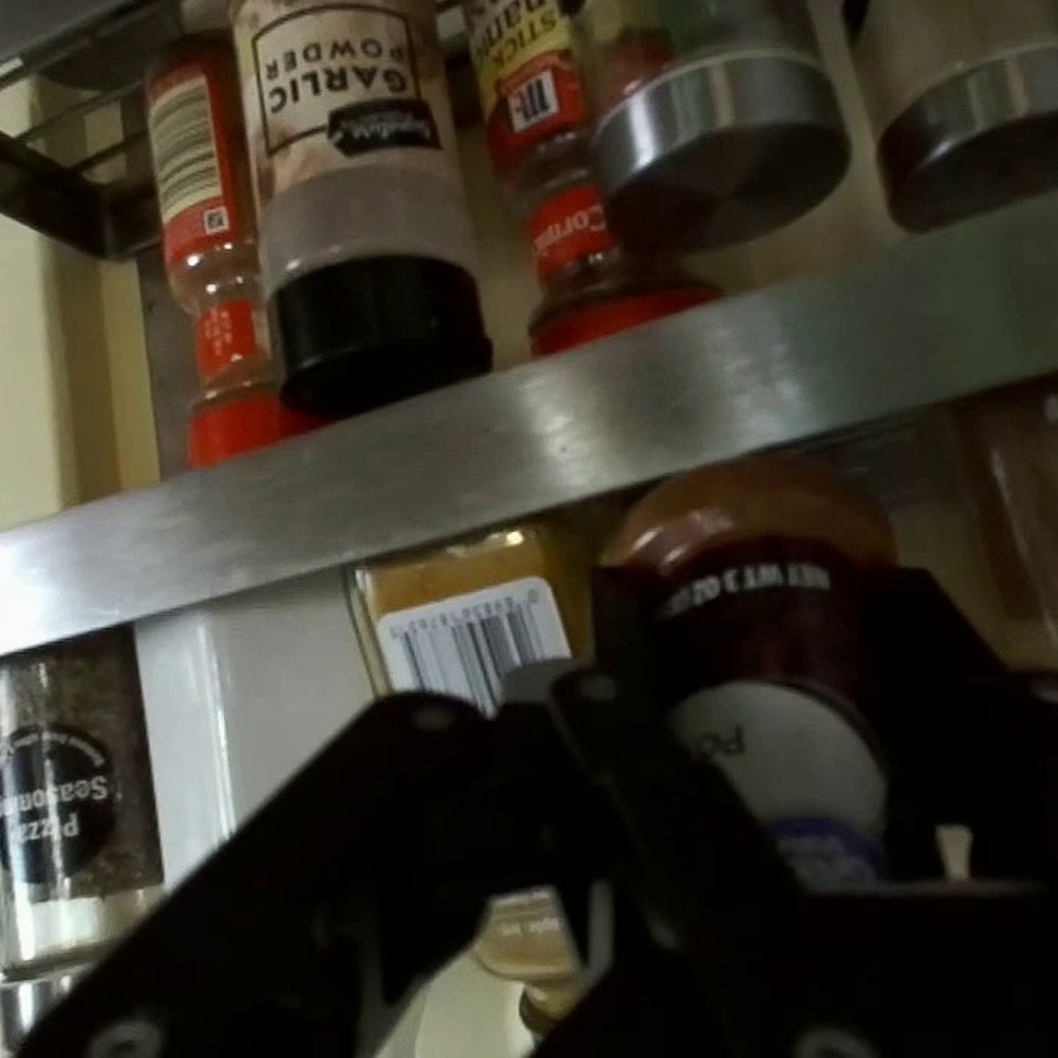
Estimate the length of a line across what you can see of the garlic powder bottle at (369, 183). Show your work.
True size ≈ 4.0 cm
Endpoints: (259, 203), (459, 168)
Size in the image = √((459 − 259)² + (203 − 168)²) = 203 px
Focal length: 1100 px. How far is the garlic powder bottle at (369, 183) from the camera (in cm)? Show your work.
Distance from the camera = focal length × true size / size in the image = 1100 × 4.0 / 203 = 21.7 cm
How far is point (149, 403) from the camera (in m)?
0.315
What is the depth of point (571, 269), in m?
0.231
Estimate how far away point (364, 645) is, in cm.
20.4
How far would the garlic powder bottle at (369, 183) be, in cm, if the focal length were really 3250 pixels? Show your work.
Distance from the camera = focal length × true size / size in the image = 3250 × 4.0 / 203 = 64.0 cm
